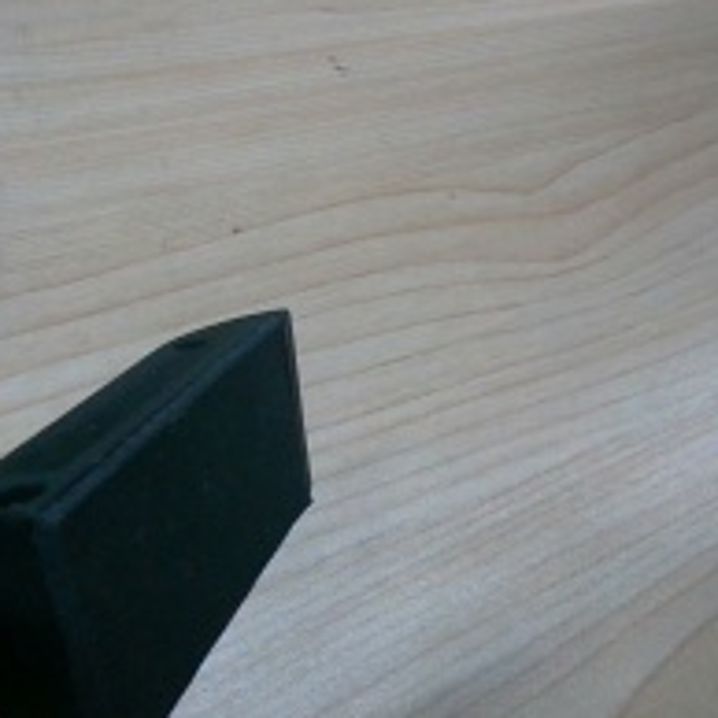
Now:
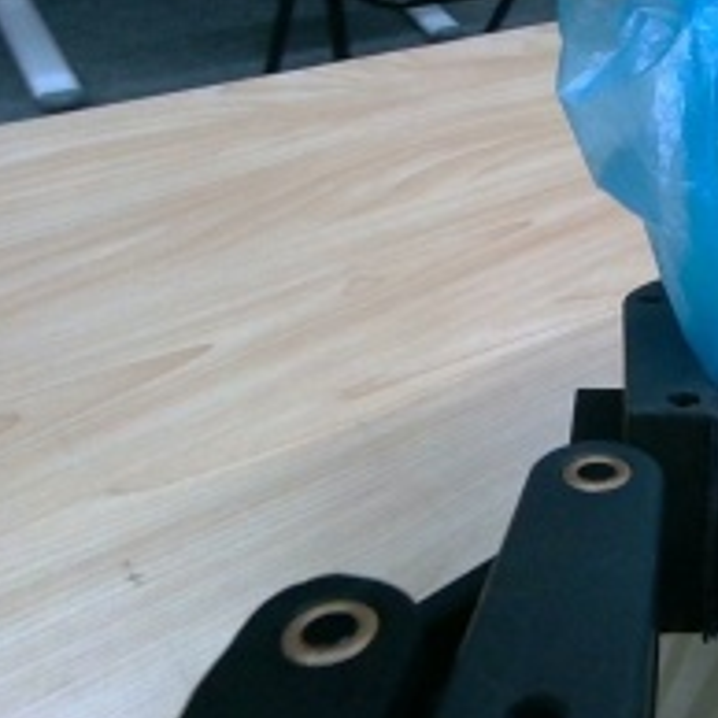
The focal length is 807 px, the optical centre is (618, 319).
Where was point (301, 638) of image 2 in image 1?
on the gripper
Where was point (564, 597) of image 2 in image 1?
on the gripper
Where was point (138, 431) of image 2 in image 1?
out of view
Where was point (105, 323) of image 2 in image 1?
out of view
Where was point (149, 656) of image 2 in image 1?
[351, 126]
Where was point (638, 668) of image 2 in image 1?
on the gripper
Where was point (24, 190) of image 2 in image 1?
out of view
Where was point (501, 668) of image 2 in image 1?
on the gripper
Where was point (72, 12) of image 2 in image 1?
out of view
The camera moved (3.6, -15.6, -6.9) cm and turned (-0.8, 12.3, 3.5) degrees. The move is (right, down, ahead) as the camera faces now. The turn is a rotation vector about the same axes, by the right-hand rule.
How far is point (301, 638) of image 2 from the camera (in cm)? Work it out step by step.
Match in image 1: it moves with the camera, so can't triangulate
Depth: about 5.6 cm
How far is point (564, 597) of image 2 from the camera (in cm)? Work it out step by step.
Match in image 1: it moves with the camera, so can't triangulate
Depth: about 5.8 cm
